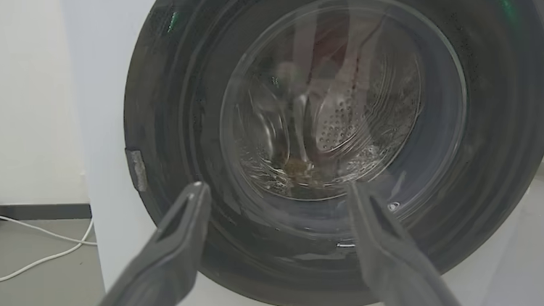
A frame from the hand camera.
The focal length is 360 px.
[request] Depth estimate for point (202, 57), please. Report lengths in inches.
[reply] 14.9 inches
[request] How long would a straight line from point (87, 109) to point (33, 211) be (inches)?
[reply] 35.9 inches
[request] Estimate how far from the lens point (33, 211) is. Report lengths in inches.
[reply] 43.3 inches
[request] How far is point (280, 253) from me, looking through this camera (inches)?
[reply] 19.1 inches
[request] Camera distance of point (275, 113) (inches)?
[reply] 18.4 inches
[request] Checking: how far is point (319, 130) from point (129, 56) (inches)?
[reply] 9.8 inches
